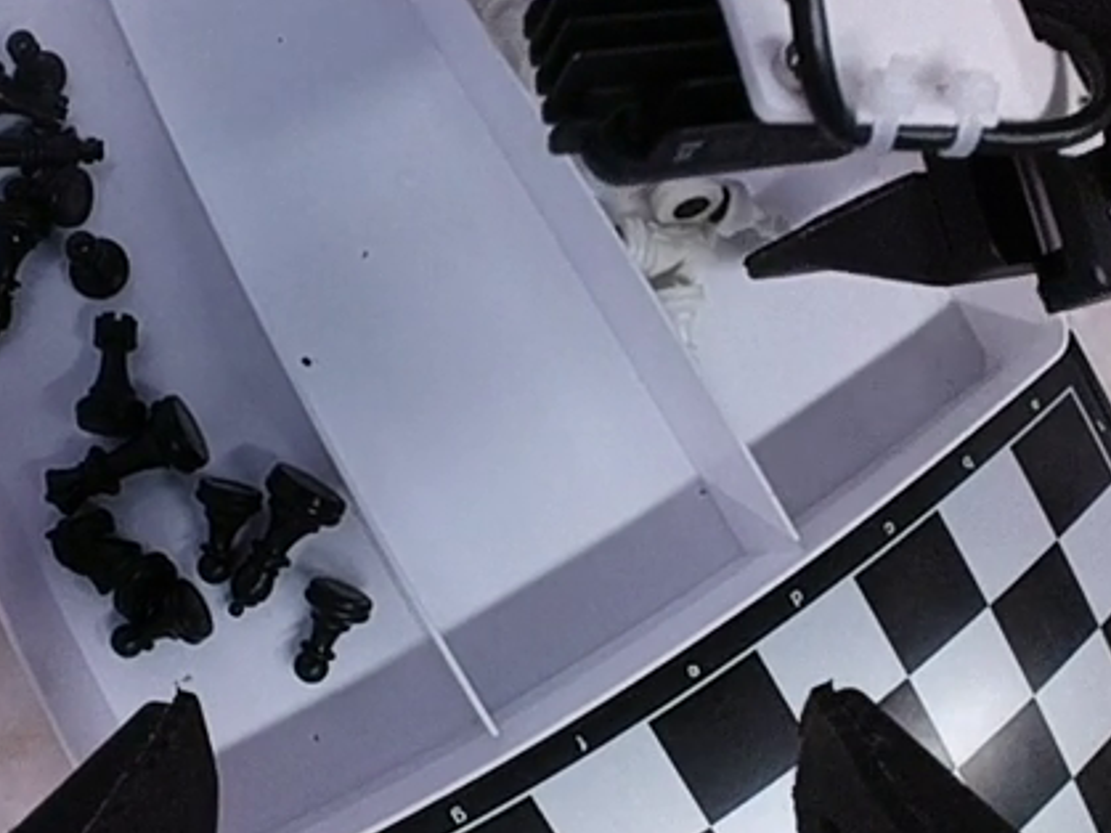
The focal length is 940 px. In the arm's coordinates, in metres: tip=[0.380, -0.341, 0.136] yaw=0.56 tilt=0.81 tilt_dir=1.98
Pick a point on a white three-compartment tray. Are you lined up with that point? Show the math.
White three-compartment tray: pixel (391, 298)
Going straight down, the gripper lands at: (422, 674)
Offset right in the image ≈ -0.008 m
Offset up in the image ≈ 0.092 m
Image right, in the arm's axes = (cos(yaw), sin(yaw)) = (cos(0.56), sin(0.56)) = (0.847, 0.531)
Image up, in the arm's axes = (-sin(yaw), cos(yaw)) = (-0.531, 0.847)
Move = offset right * image right + offset up * image up = -0.008 * (0.847, 0.531) + 0.092 * (-0.531, 0.847) = (-0.056, 0.074) m
Target = tip + move = (0.380, -0.341) + (-0.056, 0.074) = (0.324, -0.267) m
Distance to move = sqrt((-0.056)^2 + 0.074^2) = 0.093 m
Lined up (within 0.02 m)? 0.093 >= 0.02, so no
